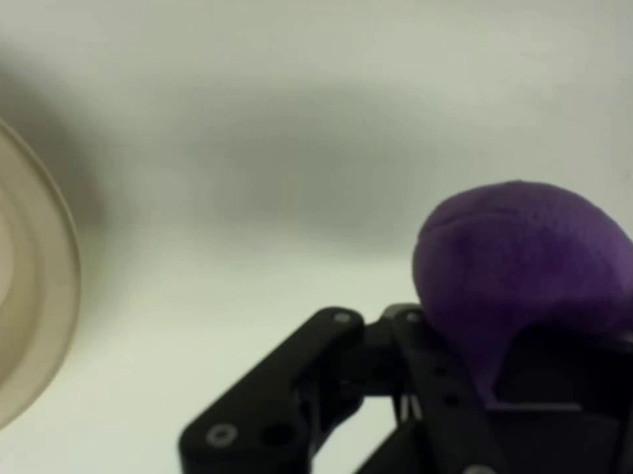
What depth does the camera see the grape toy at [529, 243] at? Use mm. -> 109 millimeters
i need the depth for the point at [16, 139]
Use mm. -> 175 millimeters
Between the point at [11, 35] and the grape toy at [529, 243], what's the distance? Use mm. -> 205 millimeters
